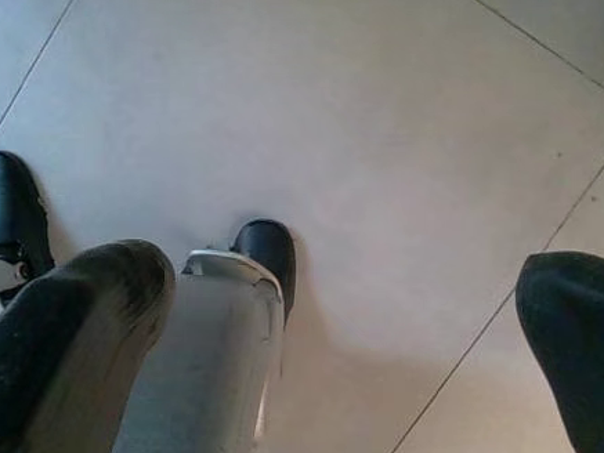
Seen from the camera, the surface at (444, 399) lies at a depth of 63 cm.
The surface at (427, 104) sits 59 cm from the camera.
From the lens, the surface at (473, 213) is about 60 cm away.
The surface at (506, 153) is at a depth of 59 cm.
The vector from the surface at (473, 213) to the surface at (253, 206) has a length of 24 cm.
